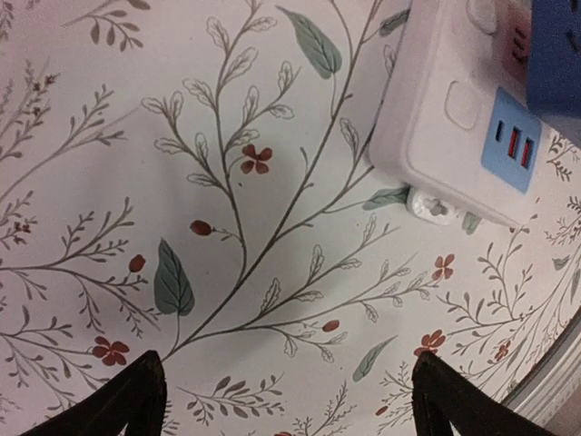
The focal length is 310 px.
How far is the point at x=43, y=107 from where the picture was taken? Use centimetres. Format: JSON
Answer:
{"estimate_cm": 9.3}
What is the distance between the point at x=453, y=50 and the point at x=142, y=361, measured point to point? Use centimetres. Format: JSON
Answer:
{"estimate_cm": 14.5}
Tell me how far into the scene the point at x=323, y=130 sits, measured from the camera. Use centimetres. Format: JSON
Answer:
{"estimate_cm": 11.5}
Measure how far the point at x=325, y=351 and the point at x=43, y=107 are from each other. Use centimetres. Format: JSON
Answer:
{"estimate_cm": 16.4}
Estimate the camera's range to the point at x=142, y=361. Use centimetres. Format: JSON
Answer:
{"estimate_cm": 8.2}
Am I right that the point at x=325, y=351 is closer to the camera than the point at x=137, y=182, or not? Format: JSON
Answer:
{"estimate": false}
